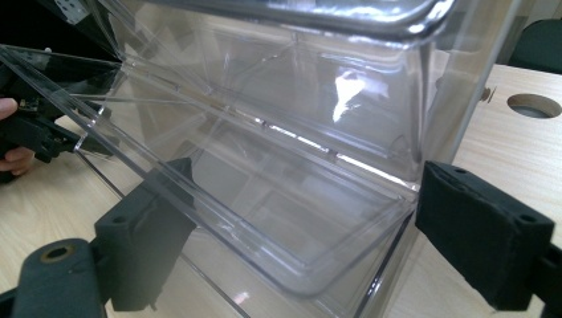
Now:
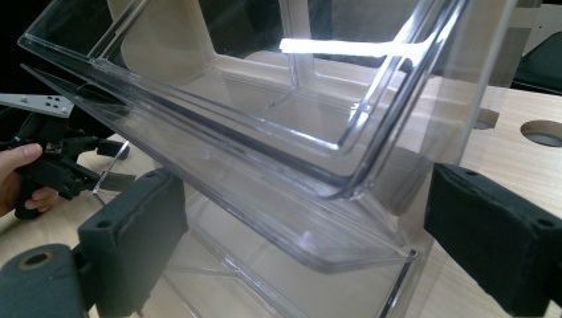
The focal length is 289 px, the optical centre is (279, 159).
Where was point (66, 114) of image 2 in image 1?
[42, 66]
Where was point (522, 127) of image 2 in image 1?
[509, 101]
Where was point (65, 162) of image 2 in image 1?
[42, 121]
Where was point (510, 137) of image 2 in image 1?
[499, 109]
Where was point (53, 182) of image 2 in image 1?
[29, 141]
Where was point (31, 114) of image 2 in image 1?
[2, 66]
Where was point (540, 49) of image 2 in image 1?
[521, 36]
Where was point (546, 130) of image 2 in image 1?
[530, 104]
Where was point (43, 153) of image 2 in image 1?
[17, 109]
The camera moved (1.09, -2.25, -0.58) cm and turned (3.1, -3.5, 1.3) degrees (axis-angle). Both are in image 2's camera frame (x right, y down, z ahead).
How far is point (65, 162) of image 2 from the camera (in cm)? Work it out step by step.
Match in image 1: (42, 121)
Lens distortion: small
With the camera's turn undone = (42, 121) rotated by (-3.1, 3.5, -1.3) degrees = (71, 143)
Shift in y = 143 - 162 = -19 px
Pixels from centre = 143 - 159 = -16 px
Depth = (focal length * move down - pixels from centre * move ahead) / shift = (289 * (-2.25) - (-16) * (-0.58)) / (-19) = (-650.25 - 9.28) / (-19) = -659.53 / (-19) = 34.7 cm
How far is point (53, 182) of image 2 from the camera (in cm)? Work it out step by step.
Match in image 1: (29, 141)
Lens distortion: small
With the camera's turn undone = (29, 141) rotated by (-3.1, 3.5, -1.3) degrees = (59, 162)
Shift in y = 162 - 182 = -20 px
Pixels from centre = 162 - 159 = 3 px
Depth = (focal length * move down - pixels from centre * move ahead) / shift = (289 * (-2.25) - 3 * (-0.58)) / (-20) = (-650.25 - (-1.74)) / (-20) = -648.51 / (-20) = 32.4 cm
